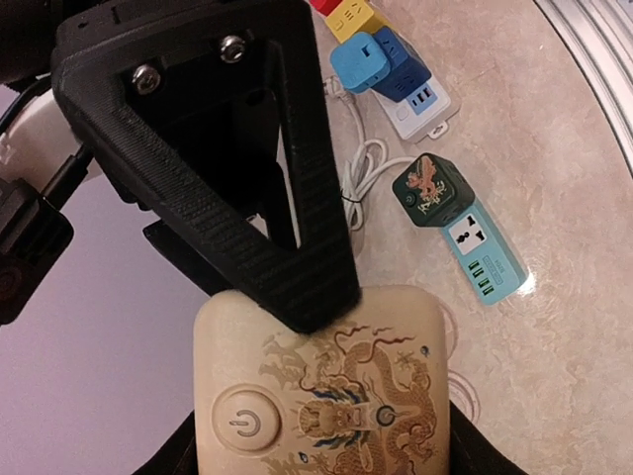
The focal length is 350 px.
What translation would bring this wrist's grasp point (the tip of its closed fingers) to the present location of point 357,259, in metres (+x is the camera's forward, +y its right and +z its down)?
(0.402, 0.056, -0.020)

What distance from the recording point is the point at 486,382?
36.1cm

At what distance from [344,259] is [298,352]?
21 millimetres

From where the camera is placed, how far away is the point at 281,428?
6.2 cm

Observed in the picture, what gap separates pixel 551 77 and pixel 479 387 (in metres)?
0.367

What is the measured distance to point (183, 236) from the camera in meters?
0.067

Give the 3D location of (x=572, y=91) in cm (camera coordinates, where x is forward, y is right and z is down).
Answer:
(27.8, 26.9, -15.5)

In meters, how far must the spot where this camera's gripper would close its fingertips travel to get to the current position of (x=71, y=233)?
0.105

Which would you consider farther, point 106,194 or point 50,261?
point 106,194

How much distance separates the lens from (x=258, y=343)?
67 millimetres

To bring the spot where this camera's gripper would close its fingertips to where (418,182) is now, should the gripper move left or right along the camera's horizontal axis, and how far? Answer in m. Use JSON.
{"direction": "right", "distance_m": 0.096}

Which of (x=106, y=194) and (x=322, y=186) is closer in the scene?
(x=322, y=186)

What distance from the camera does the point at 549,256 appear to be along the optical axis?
31.2 cm

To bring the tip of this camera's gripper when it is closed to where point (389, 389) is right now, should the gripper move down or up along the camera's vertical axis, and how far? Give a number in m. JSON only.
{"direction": "up", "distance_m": 0.020}

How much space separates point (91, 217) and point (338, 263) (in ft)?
2.263

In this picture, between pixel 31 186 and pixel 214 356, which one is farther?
pixel 31 186

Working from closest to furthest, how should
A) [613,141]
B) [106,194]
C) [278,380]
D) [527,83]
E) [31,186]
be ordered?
[278,380] → [31,186] → [613,141] → [527,83] → [106,194]

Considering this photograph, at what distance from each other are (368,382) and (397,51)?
0.357m

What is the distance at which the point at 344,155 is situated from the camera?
1.656 feet

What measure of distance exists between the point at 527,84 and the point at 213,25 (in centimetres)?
37.5

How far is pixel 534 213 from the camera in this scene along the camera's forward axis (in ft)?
1.056

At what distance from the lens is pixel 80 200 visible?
58.2 cm

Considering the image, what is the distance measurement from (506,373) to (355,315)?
14.72 inches

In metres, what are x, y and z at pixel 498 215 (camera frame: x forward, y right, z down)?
(0.351, 0.200, -0.025)

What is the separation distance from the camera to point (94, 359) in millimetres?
514

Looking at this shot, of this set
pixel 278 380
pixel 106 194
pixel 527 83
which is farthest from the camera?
pixel 106 194

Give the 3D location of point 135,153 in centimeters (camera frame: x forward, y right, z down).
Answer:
(6.2, -3.6, -1.7)
